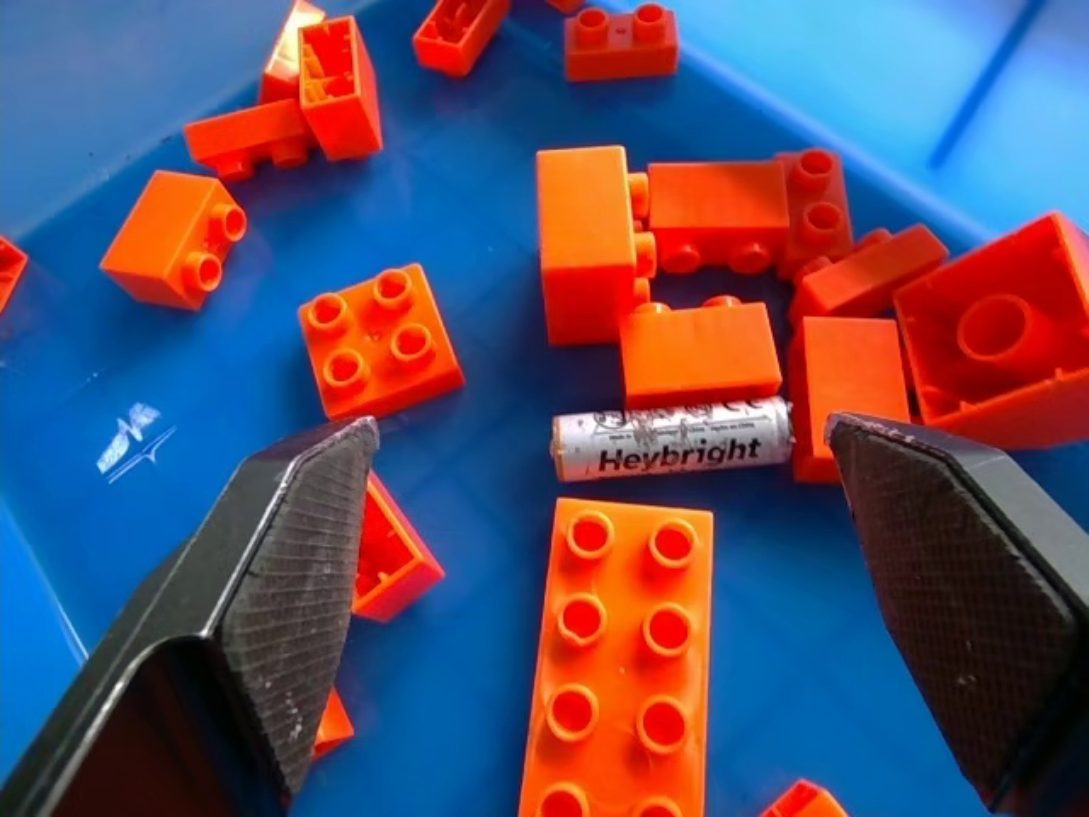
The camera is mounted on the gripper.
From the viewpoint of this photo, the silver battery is 13.8cm away.
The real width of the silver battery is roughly 1.3cm.
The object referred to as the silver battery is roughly 4.9cm long.
